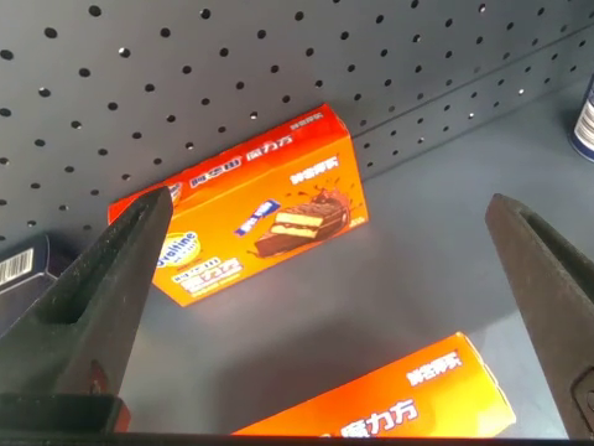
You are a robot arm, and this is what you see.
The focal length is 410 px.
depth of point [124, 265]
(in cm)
9.1 centimeters
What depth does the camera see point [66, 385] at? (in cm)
6.7 centimeters
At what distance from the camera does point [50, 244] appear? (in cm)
27.4 centimeters
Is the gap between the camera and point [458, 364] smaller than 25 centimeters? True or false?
true
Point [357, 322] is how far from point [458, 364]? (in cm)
12.6 centimeters
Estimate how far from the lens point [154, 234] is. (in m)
0.111 meters
